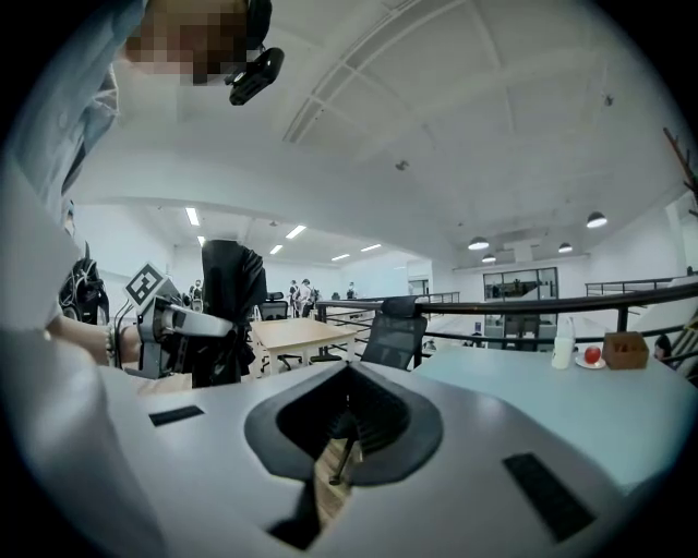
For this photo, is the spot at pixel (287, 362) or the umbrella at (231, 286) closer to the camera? The umbrella at (231, 286) sits closer.
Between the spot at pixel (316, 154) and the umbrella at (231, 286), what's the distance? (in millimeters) Roughly 2944 millimeters in a straight line.
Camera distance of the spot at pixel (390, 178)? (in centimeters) Maybe 302.0 centimeters.
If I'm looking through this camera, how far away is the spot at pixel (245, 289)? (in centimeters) The camera is 22.8 centimeters from the spot at pixel (245, 289).
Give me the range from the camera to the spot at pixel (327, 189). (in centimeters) Approximately 244.2 centimeters.
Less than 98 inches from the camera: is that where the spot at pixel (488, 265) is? no
